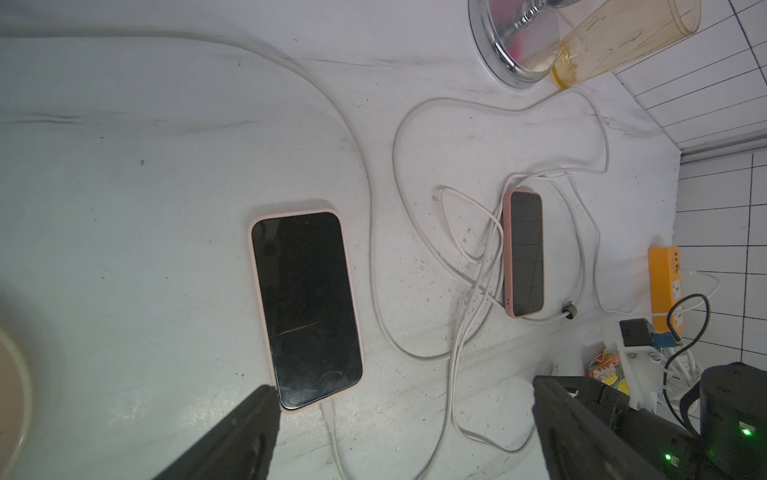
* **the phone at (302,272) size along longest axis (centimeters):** 15.2
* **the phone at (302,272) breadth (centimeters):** 7.6
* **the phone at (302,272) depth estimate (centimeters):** 22.6
